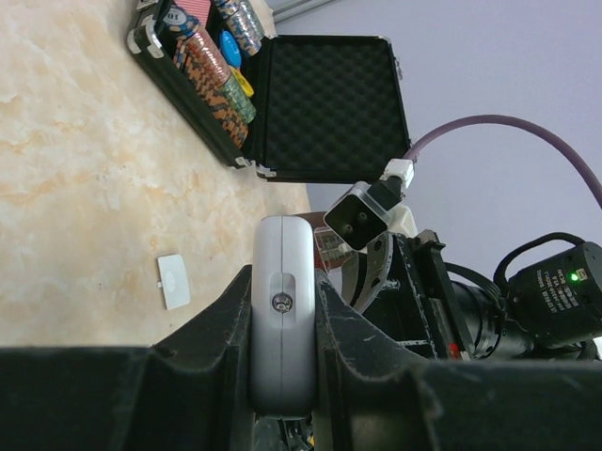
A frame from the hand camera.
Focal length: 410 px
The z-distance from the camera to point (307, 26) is 93.6 cm.
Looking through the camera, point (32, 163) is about 26.3 cm away.
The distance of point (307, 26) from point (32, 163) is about 81.5 cm.
